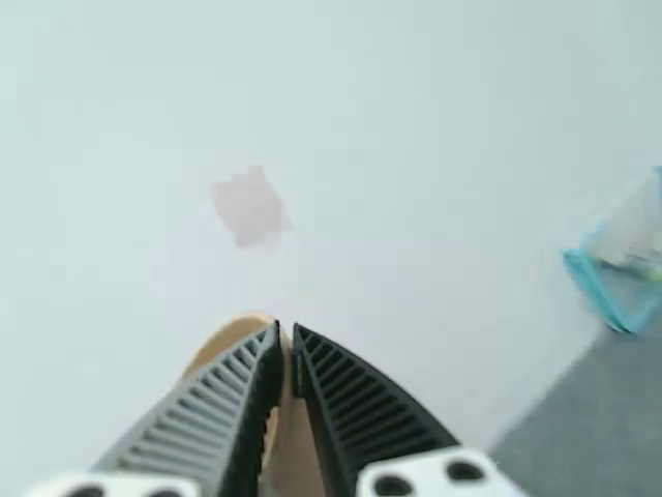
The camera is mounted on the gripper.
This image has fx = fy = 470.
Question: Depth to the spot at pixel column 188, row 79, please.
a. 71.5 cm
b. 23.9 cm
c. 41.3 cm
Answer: c.

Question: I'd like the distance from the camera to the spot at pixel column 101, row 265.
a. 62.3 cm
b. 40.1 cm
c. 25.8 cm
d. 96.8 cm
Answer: b.

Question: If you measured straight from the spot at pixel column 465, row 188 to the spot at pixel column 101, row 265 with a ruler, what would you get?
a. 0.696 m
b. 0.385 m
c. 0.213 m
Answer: b.

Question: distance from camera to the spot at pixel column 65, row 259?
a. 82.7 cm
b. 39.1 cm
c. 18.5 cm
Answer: b.

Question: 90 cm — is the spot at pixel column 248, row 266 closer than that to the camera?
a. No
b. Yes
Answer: b.

